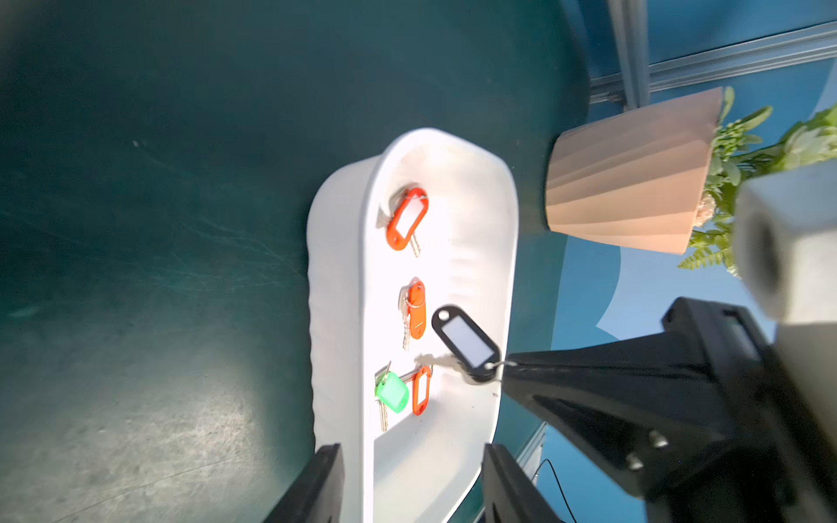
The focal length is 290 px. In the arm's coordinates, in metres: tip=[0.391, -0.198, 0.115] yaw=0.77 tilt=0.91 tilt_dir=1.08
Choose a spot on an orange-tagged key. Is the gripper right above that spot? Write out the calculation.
Orange-tagged key: at (416, 289)
Spot straight below the gripper: (353, 401)
Gap right in the picture: about 0.113 m
Gap up in the picture: about 0.006 m
Picture right, in the arm's axes = (cos(yaw), sin(yaw)) = (cos(0.77), sin(0.77)) = (0.718, 0.696)
Picture up, in the arm's axes = (-sin(yaw), cos(yaw)) = (-0.696, 0.718)
Move = gap right * picture right + gap up * picture up = 0.113 * (0.718, 0.696) + 0.006 * (-0.696, 0.718) = (0.077, 0.083) m
Goal = tip + move = (0.391, -0.198) + (0.077, 0.083) = (0.468, -0.115) m
Length of the move = sqrt(0.077^2 + 0.083^2) = 0.113 m
Lined up (within 0.02 m)? 0.113 >= 0.02, so no
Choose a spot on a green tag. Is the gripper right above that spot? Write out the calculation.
Green tag: at (390, 391)
Spot straight below the gripper: (353, 401)
Gap right in the picture: about 0.084 m
Gap up in the picture: about -0.067 m (measured in the arm's xy plane; from this camera angle, the point appears above the landing spot)
Picture right, in the arm's axes = (cos(yaw), sin(yaw)) = (cos(0.77), sin(0.77)) = (0.718, 0.696)
Picture up, in the arm's axes = (-sin(yaw), cos(yaw)) = (-0.696, 0.718)
Move = gap right * picture right + gap up * picture up = 0.084 * (0.718, 0.696) + (-0.067) * (-0.696, 0.718) = (0.107, 0.010) m
Goal = tip + move = (0.391, -0.198) + (0.107, 0.010) = (0.498, -0.188) m
Length of the move = sqrt(0.107^2 + 0.010^2) = 0.107 m
Lined up (within 0.02 m)? 0.107 >= 0.02, so no
